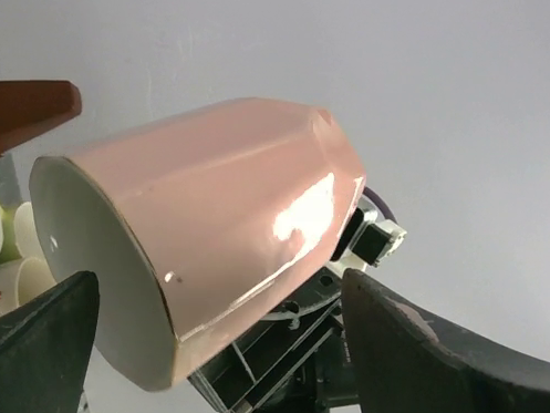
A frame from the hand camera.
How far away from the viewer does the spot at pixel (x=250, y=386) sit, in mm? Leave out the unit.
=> 253
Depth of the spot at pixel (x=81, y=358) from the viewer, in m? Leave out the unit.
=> 0.121
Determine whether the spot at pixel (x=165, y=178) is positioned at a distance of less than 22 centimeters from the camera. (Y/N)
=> Y
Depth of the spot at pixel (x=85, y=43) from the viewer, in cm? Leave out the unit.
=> 77.1
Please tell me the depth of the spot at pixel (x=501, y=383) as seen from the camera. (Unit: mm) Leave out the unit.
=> 67
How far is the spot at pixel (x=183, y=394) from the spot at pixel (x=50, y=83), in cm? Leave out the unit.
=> 56.8
